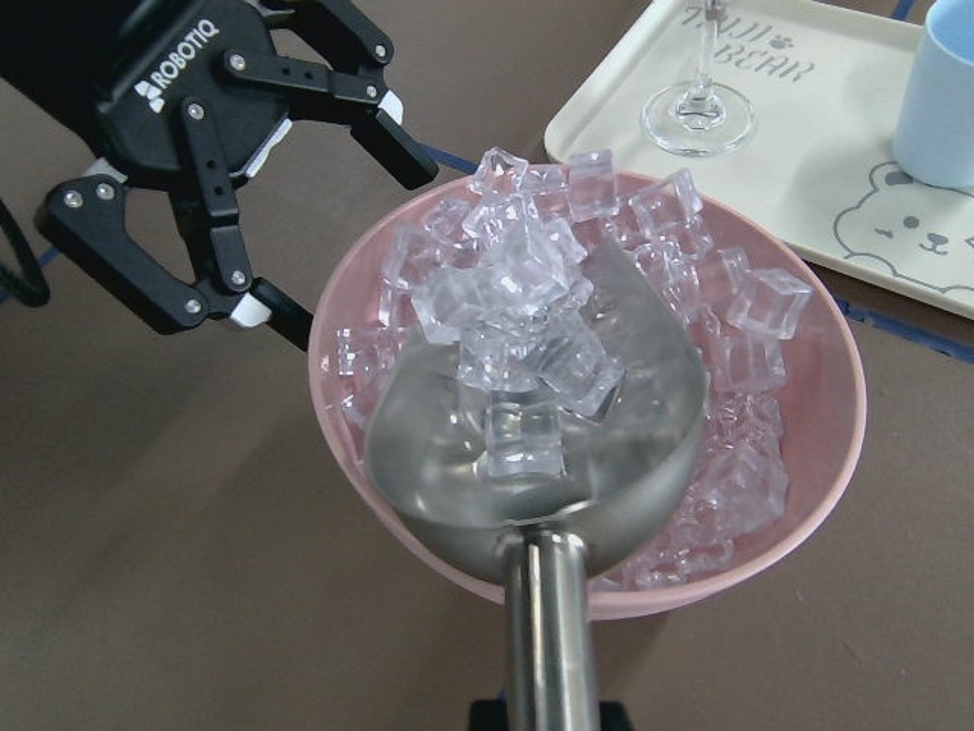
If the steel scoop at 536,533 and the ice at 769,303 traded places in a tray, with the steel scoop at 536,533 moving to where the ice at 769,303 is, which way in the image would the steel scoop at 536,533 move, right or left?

right

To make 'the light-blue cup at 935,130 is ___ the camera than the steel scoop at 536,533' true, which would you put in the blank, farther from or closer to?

farther from

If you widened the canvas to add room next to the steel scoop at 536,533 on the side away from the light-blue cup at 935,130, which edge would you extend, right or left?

left

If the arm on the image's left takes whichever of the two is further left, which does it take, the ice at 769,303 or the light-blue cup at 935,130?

the ice

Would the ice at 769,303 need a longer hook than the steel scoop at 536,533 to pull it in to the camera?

yes

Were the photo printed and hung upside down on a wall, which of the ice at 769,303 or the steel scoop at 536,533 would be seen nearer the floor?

the ice

